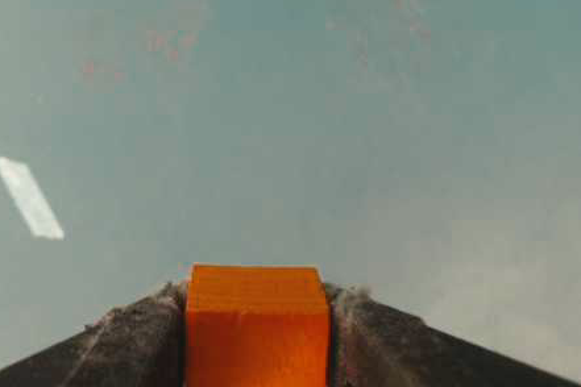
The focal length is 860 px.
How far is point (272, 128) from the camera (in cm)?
30.6
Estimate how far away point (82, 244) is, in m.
0.32
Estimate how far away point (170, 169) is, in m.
0.31
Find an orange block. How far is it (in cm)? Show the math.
Pixel: (256, 366)
Endpoints: (187, 353), (330, 353)
Apparent size = 330 − 187 = 143 px
True size ≈ 2.1 cm
Distance = focal length × true size / apparent size = 860 × 2.1 / 143 = 12.6 cm
